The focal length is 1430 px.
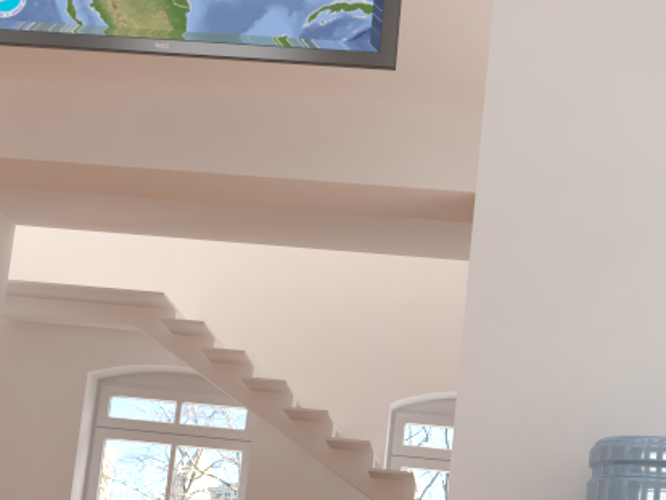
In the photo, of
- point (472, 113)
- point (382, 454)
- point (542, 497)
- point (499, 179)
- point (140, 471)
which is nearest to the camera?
point (542, 497)

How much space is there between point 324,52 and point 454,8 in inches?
66.5

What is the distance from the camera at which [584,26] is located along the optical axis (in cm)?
423

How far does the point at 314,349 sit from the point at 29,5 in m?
6.50

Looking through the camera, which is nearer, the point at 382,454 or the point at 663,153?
the point at 663,153

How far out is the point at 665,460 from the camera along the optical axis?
11.3ft

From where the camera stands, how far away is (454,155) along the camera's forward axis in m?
6.74

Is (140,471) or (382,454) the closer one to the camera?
(382,454)

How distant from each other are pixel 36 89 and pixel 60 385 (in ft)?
13.5

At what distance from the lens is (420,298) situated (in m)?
10.6

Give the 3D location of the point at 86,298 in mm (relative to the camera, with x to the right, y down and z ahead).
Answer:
(-1734, 340, 9993)

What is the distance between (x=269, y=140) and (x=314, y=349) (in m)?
3.96

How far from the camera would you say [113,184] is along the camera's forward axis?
282 inches

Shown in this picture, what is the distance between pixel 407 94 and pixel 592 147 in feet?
8.60

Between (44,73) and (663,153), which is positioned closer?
(663,153)

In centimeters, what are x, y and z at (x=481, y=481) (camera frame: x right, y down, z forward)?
(41, 64, 391)

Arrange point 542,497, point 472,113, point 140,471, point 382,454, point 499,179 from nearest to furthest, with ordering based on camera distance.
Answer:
point 542,497 < point 499,179 < point 472,113 < point 382,454 < point 140,471

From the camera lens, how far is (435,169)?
6731 millimetres

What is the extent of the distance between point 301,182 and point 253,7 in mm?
2616

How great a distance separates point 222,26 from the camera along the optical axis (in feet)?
13.9

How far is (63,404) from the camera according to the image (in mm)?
10637

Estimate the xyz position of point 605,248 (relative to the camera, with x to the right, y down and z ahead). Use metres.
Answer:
(0.77, 0.00, 4.05)

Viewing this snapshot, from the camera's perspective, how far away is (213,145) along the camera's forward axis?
22.5 ft
